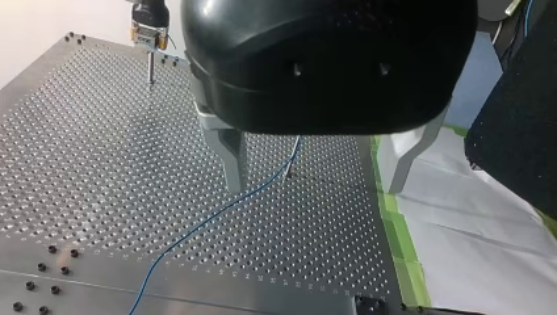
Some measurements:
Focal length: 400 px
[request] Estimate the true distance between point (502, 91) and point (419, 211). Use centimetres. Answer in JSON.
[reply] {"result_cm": 42.3}
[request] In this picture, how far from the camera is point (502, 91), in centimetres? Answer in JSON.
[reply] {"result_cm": 100.5}
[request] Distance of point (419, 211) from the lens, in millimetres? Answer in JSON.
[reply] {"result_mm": 838}
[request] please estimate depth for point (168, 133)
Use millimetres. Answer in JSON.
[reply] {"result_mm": 826}
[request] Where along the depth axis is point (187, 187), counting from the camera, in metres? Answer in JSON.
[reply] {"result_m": 0.720}
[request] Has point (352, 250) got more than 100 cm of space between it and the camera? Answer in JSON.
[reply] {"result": false}
